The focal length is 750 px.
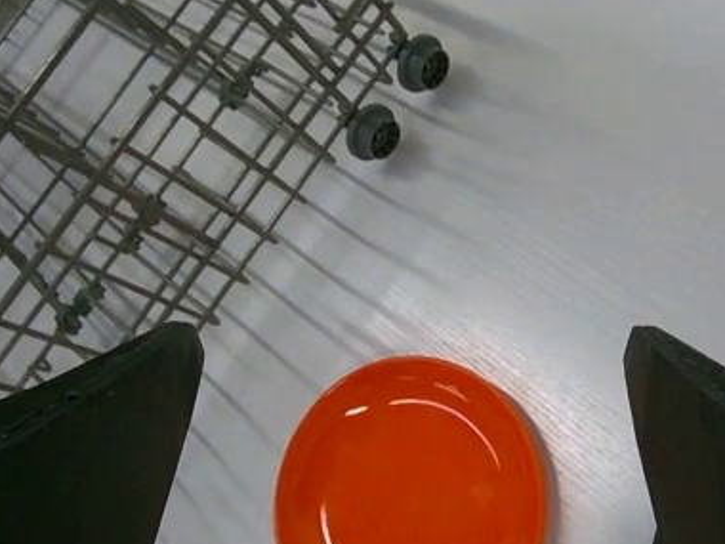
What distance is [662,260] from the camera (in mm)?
376

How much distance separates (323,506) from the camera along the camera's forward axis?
415 millimetres

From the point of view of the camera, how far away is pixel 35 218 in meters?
0.62

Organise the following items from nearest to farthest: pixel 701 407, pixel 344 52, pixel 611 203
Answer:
pixel 701 407 → pixel 611 203 → pixel 344 52

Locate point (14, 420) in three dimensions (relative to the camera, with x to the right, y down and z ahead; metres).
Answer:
(-0.043, 0.019, 0.099)

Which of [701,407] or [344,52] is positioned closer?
[701,407]

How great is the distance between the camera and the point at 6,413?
0.10 meters

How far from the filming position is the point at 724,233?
1.199ft

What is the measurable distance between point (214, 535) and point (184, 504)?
30mm

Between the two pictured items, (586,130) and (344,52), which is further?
(344,52)

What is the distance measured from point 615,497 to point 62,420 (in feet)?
1.02

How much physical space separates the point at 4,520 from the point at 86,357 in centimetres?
47.6

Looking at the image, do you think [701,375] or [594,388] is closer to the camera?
[701,375]

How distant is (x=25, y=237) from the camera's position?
0.61 m

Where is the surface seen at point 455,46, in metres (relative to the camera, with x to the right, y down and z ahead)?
(0.061, -0.148, 0.483)

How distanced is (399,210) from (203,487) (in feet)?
0.67

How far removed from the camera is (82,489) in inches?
4.24

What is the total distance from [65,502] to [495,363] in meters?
0.32

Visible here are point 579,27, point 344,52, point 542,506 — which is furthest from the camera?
point 344,52

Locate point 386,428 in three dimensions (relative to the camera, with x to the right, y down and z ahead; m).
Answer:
(0.014, 0.085, 0.412)

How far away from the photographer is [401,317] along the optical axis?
43.8cm

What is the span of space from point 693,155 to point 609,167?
4.5cm

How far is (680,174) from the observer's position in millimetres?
386
